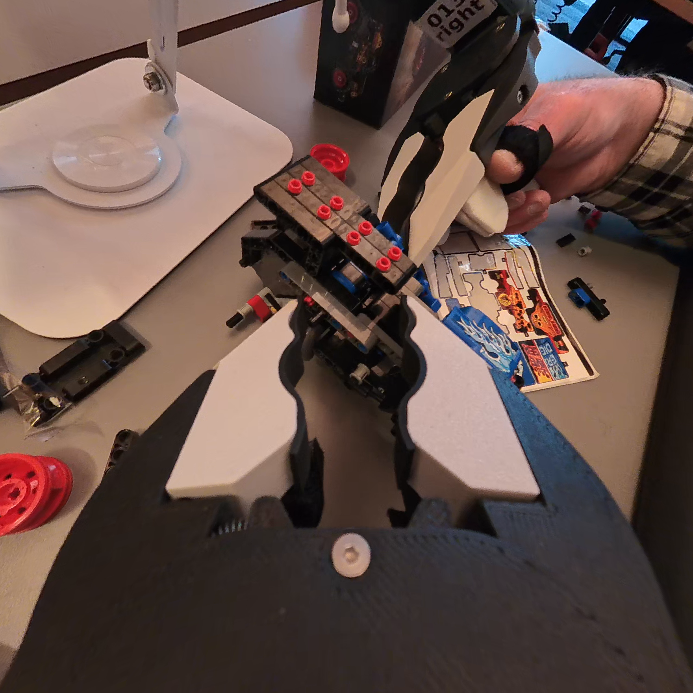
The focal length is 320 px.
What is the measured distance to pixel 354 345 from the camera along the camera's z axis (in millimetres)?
146

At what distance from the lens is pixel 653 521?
186 mm

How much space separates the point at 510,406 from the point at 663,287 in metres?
0.332

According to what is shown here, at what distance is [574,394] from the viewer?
22.2 centimetres

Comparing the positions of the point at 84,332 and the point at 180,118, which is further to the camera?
the point at 180,118

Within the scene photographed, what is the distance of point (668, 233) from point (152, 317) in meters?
0.417

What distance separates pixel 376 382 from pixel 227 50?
0.358 metres

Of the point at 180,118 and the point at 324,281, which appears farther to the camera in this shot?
the point at 180,118

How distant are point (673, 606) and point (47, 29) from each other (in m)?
0.582

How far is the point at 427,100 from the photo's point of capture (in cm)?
20.5

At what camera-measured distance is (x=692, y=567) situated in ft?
0.555

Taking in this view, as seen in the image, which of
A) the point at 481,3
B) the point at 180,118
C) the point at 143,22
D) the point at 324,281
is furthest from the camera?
the point at 143,22

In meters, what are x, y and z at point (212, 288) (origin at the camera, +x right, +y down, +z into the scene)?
(-0.084, -0.038, 0.201)

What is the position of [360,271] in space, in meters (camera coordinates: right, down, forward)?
(0.006, -0.034, 0.141)

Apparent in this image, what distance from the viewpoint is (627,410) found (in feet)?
0.739

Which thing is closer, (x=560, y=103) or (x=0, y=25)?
(x=560, y=103)

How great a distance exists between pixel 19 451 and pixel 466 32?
1.104 feet

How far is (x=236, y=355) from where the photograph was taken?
3.89 inches

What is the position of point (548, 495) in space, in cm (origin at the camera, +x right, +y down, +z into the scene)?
(3.9, 2.8, 6.1)

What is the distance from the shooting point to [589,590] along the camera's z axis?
1.94 inches

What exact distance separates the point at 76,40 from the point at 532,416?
1.412ft

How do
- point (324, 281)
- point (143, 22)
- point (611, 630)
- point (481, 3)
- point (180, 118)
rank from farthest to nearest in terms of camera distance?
point (143, 22) > point (180, 118) > point (481, 3) > point (324, 281) > point (611, 630)

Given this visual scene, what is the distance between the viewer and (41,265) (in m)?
0.183
